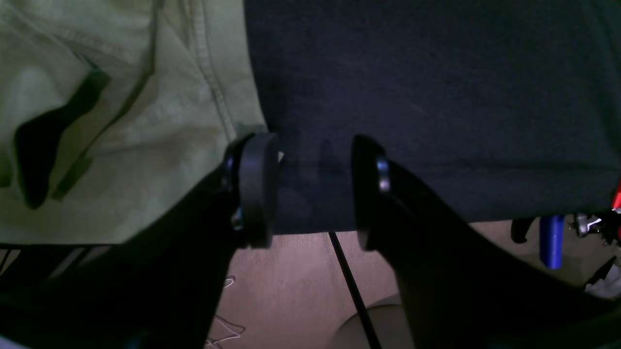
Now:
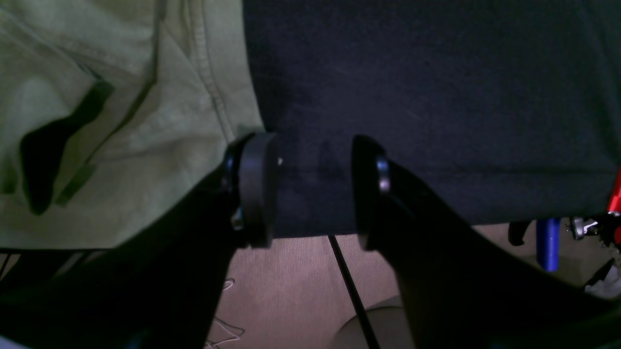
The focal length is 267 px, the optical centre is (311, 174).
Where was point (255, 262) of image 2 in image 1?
[255, 260]
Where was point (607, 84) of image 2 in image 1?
[615, 78]
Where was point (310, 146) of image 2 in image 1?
[312, 140]
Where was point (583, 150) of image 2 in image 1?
[590, 145]
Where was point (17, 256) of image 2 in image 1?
[17, 251]
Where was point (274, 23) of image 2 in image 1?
[275, 12]
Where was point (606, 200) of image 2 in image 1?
[611, 197]
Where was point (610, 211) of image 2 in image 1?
[614, 208]
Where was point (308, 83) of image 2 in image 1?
[310, 75]
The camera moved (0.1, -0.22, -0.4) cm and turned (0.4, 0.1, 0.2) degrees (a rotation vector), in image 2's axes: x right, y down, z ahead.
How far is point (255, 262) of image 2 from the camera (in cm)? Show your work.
In image 1: (255, 260)
Lens distortion: small
Without the rotation = (255, 260) rotated by (-0.4, -0.1, -0.2) degrees = (255, 262)
Shift in x = 255 - 255 = 0 px, too small to triangulate
Depth ≈ 105.9 cm
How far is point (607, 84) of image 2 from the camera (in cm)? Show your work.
In image 1: (615, 78)
Lens distortion: too large to triangulate
Depth ≈ 20.0 cm
